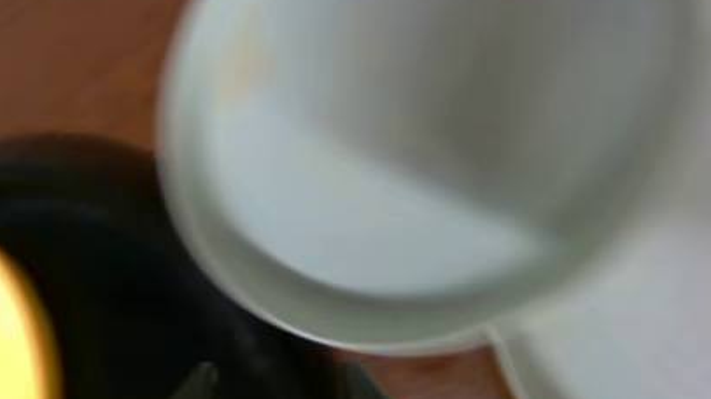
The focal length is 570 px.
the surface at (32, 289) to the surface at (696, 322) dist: 26.6 cm
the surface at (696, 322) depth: 19.4 cm
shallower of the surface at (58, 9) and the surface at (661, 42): the surface at (661, 42)
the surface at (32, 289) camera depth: 25.2 cm
